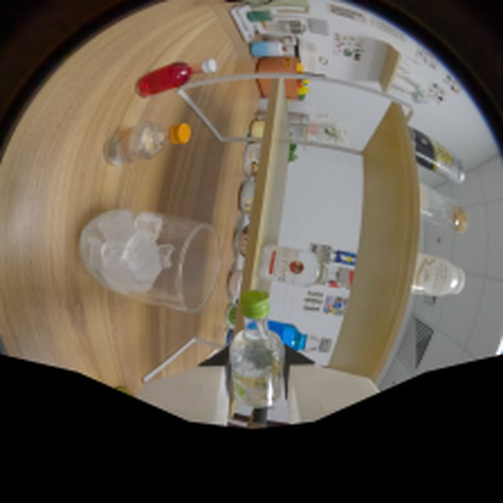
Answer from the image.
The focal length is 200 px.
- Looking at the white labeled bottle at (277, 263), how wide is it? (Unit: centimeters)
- 3.4 centimetres
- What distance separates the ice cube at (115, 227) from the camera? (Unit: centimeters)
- 11.6 centimetres
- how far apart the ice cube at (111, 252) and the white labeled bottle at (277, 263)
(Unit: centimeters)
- 15.0 centimetres
